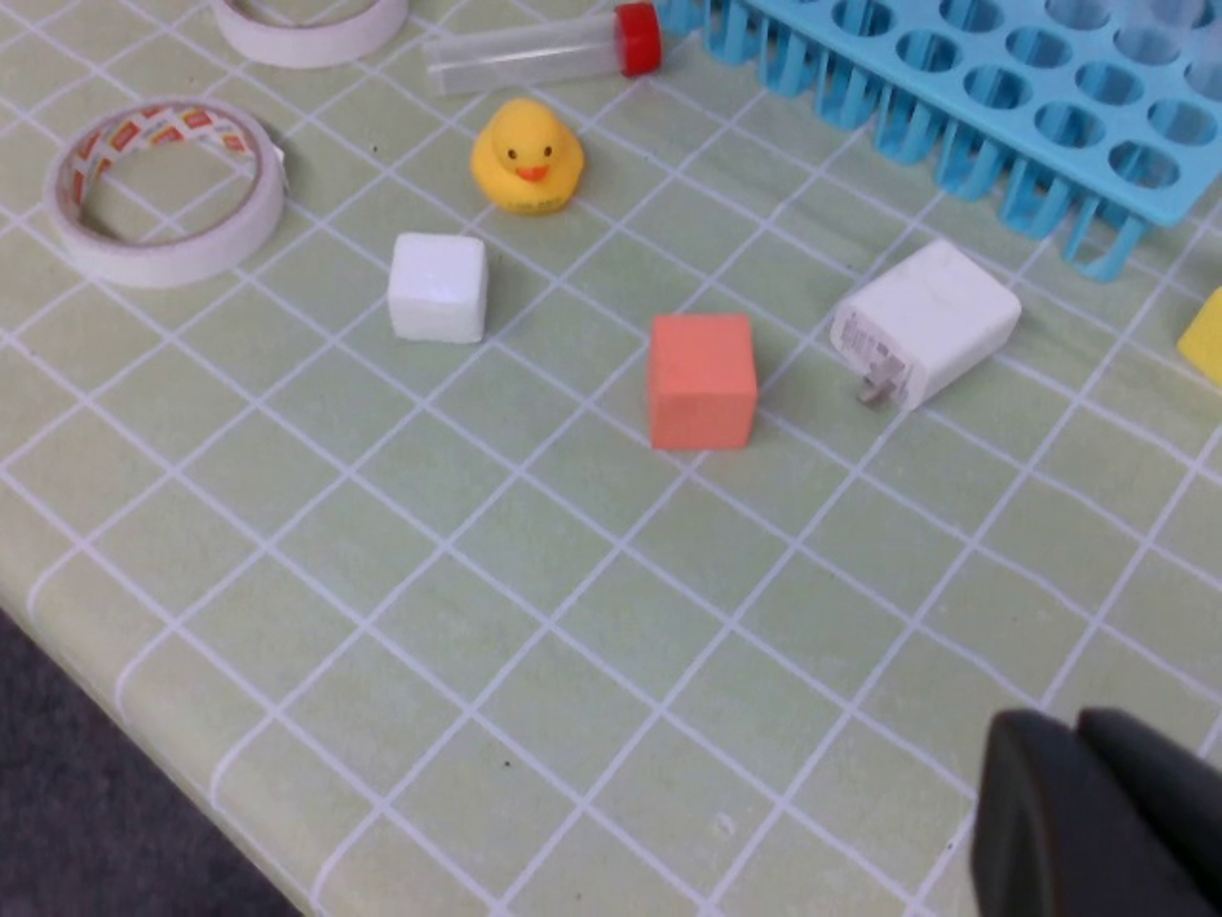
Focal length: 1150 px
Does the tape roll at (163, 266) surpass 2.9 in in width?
yes
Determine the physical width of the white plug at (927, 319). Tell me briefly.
Approximately 2.5 in.
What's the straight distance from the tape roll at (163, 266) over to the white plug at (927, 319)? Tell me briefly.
Just about 12.1 in.
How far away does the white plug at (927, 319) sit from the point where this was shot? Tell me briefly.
Depth: 17.6 in.
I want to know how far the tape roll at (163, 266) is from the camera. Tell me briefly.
It's about 18.8 in away.
